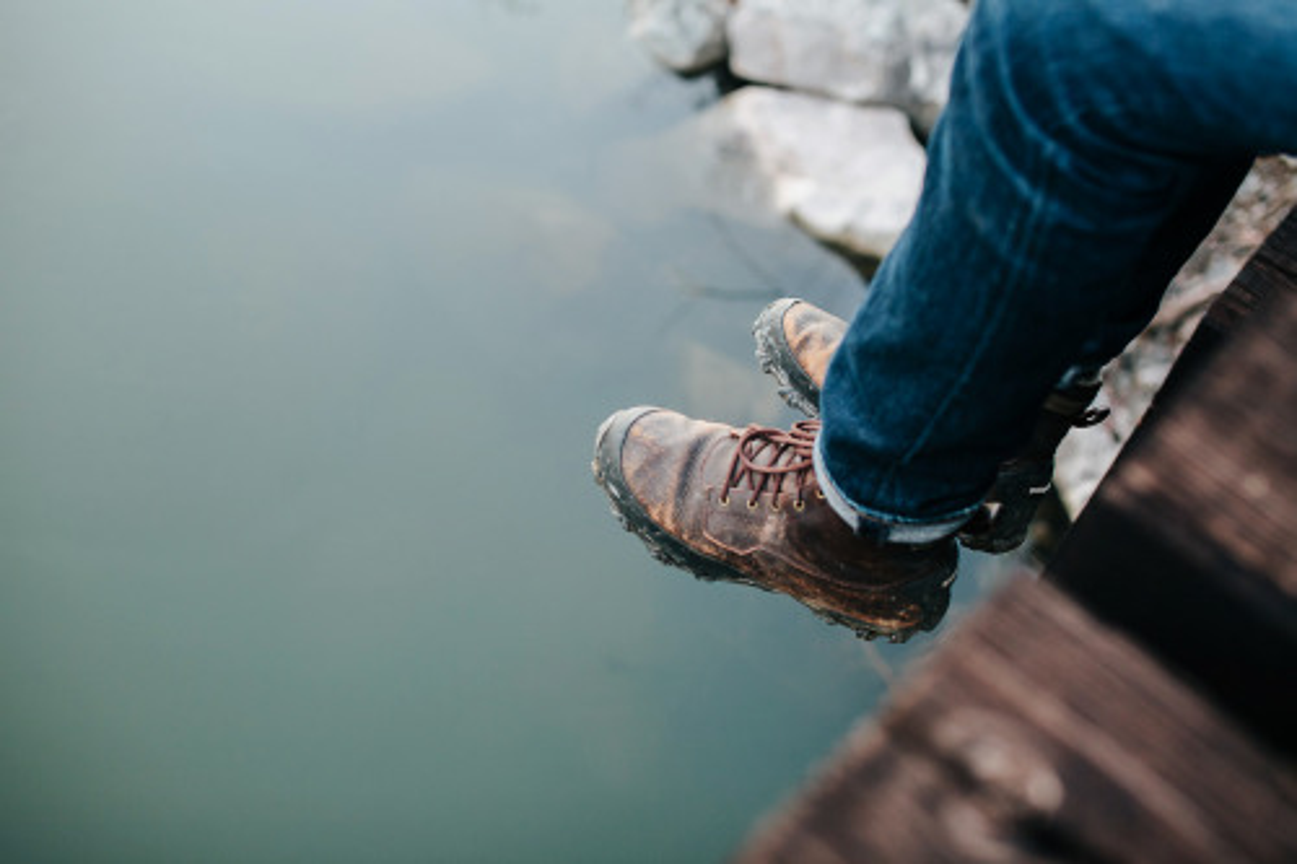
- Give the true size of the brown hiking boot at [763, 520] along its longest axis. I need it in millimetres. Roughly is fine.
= 310
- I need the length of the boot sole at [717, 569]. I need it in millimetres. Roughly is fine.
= 322
